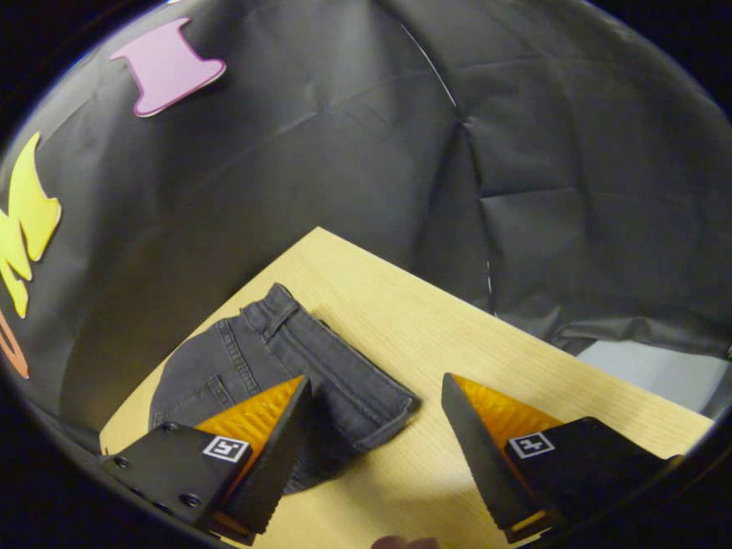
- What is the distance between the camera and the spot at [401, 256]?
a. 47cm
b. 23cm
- a
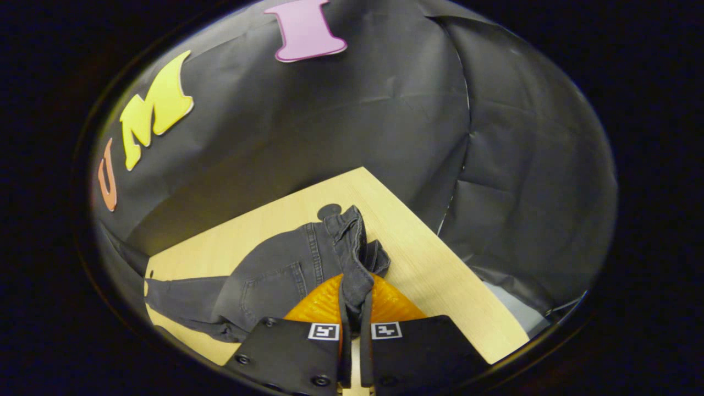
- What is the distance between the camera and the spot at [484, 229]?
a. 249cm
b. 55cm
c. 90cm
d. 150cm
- b
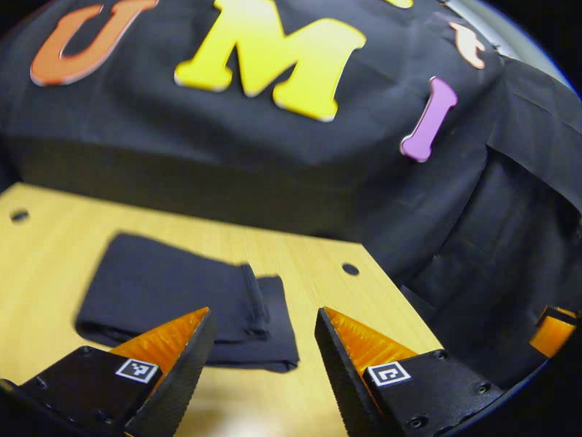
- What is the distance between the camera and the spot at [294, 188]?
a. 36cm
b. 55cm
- b
